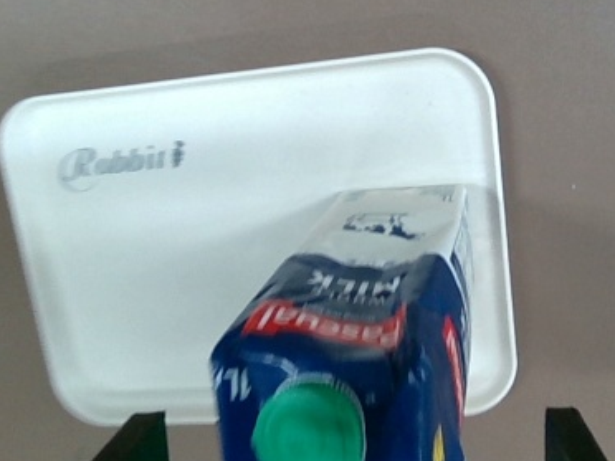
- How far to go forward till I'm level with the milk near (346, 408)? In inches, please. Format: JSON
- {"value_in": 0.7}
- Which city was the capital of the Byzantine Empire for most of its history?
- Constantinople was the capital of the Byzantine Empire for most of its history.
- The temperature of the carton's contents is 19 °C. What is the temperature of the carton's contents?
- The temperature of the carton's contents is 19 °C.
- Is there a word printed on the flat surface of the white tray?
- Yes, a word is printed on the surface of the white tray.
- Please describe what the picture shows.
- The picture shows a blue and white milk carton with a green cap on a white rectangular tray, which lies on a plain brownish surface, with dark gripper tips visible at the lower edge.
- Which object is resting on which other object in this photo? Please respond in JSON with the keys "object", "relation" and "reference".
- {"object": "milk carton", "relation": "on", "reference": "white tray"}
